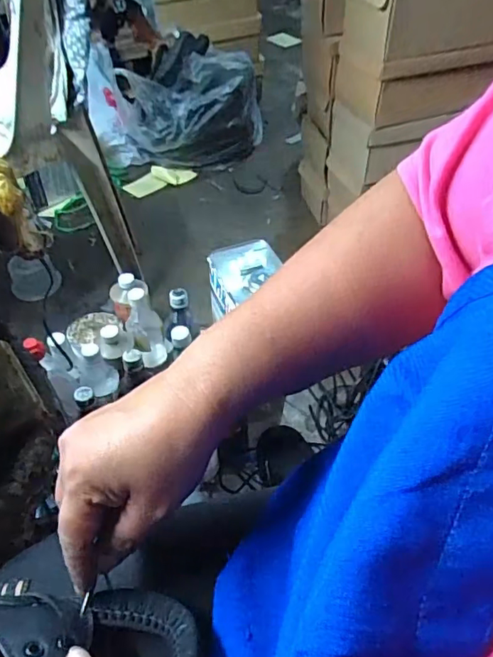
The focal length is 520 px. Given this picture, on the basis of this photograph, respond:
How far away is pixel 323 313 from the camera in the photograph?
0.30 meters

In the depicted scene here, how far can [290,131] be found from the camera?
170.8cm

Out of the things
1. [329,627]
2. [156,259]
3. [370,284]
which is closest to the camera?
[329,627]

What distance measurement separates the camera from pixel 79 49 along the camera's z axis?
34.04 inches

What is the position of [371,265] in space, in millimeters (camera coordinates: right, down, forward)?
(66, -30, 301)

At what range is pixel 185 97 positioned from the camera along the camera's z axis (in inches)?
59.93

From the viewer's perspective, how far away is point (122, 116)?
1.53 meters

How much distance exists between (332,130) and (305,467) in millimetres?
1003

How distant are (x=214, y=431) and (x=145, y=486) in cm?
4.7

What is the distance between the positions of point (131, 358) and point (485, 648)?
2.260 ft

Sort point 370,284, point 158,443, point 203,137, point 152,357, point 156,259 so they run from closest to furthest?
point 158,443 → point 370,284 → point 152,357 → point 156,259 → point 203,137

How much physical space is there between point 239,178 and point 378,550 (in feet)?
4.87

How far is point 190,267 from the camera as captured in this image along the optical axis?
1207mm

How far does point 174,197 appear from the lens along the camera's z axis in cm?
147.4

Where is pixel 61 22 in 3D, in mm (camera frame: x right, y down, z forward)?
(-288, -454, 854)

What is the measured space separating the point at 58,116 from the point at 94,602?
0.84 m

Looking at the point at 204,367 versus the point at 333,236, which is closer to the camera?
the point at 204,367

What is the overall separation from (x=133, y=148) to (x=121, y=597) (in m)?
1.45

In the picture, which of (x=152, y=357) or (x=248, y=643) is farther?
(x=152, y=357)

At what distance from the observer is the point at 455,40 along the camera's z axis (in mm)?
992

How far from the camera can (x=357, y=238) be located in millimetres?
310

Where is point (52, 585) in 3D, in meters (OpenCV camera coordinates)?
(-0.122, 0.162, 0.297)

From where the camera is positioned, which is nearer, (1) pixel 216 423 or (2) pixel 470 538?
(2) pixel 470 538
